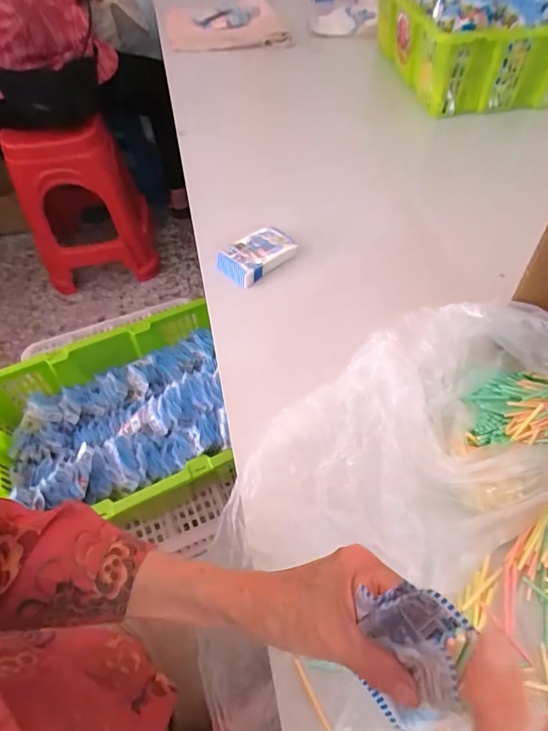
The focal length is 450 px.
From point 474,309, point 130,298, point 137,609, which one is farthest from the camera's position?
point 130,298

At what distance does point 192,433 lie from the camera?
0.723 metres

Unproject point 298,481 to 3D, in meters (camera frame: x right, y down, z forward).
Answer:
(0.026, 0.118, 0.452)

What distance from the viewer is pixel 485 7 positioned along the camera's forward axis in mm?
791

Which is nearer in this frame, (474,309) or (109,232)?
(474,309)

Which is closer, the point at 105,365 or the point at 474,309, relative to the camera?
the point at 474,309

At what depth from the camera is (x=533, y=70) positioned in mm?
895

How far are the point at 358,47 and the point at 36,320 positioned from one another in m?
1.190

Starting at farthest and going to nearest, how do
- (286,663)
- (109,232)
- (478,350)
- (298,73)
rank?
(109,232) > (298,73) > (478,350) > (286,663)

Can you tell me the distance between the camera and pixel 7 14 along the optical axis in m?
0.956

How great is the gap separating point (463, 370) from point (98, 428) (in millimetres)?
646

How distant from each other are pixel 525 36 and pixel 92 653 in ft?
3.841

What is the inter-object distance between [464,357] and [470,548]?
19.4cm

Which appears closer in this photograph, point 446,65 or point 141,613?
point 141,613

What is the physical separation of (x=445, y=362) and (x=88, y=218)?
154.7 cm

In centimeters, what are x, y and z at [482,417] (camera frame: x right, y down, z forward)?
(21.7, 5.5, 45.0)

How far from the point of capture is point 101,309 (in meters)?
1.501

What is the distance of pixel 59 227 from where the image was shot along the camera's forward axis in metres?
1.708

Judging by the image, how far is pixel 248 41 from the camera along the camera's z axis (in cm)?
111.5

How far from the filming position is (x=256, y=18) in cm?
105.2

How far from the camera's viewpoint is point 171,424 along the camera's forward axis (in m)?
0.738

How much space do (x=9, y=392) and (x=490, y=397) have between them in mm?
778

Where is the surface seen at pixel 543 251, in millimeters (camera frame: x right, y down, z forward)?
(260, -110, 418)
